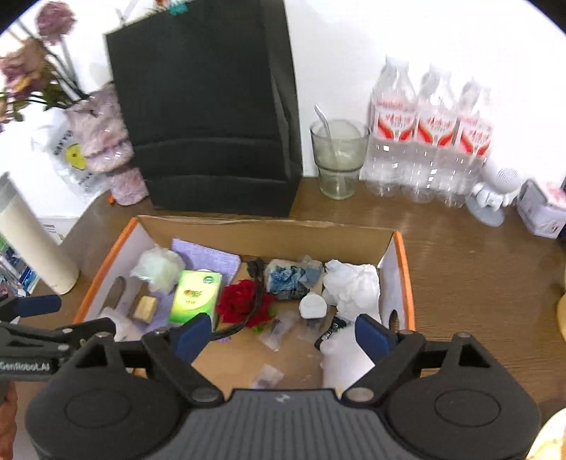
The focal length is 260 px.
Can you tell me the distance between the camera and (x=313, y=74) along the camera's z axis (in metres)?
0.314

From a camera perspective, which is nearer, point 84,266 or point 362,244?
point 362,244

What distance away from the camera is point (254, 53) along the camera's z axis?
0.704 feet

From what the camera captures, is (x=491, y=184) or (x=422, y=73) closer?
(x=422, y=73)

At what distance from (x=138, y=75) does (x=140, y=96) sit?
3.4 centimetres

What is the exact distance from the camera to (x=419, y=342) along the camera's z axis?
0.080 m

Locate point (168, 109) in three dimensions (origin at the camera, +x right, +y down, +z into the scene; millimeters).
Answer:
(-155, -197, 292)

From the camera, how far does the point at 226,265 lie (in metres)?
0.323

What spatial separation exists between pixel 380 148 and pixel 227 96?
0.728 feet

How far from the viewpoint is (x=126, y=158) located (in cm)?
37.5

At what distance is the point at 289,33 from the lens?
0.266 metres

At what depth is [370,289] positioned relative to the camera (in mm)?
256

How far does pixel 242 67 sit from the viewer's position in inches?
9.07

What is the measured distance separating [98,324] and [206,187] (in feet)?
0.912

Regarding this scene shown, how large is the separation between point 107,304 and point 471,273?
47.1cm

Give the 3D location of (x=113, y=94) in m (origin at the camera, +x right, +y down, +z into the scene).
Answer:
(-0.275, -0.261, 0.300)

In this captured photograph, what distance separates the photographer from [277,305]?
289 millimetres

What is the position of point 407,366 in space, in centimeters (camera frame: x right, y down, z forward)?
(3.7, 3.3, 6.8)

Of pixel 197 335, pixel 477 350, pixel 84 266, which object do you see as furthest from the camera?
pixel 84 266

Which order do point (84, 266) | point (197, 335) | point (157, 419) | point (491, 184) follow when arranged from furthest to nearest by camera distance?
point (84, 266), point (491, 184), point (197, 335), point (157, 419)

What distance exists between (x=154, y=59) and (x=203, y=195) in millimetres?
225

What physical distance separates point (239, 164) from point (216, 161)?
0.118 ft

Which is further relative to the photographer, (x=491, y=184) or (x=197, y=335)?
(x=491, y=184)
